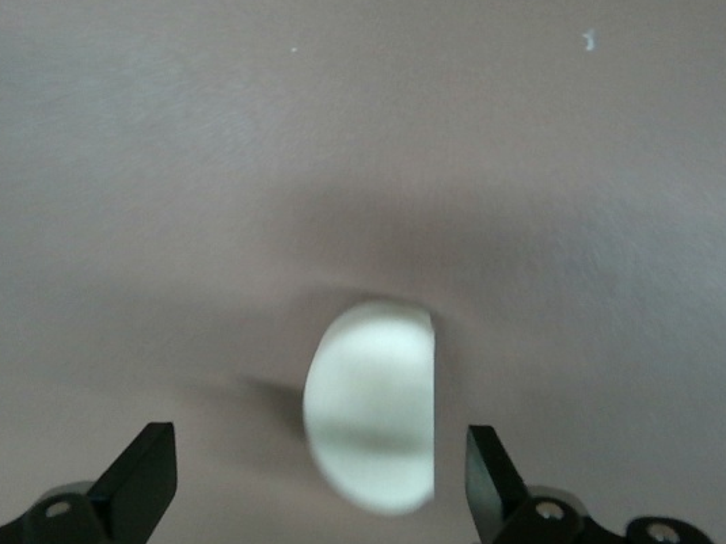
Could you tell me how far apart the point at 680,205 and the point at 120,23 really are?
21.2 centimetres

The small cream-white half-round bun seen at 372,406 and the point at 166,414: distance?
8.7 centimetres

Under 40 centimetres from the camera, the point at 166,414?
yes

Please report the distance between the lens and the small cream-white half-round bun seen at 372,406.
17.0 centimetres

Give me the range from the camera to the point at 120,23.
18.0 centimetres

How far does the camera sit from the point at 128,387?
20.2 centimetres

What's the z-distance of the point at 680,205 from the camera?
19.4 centimetres

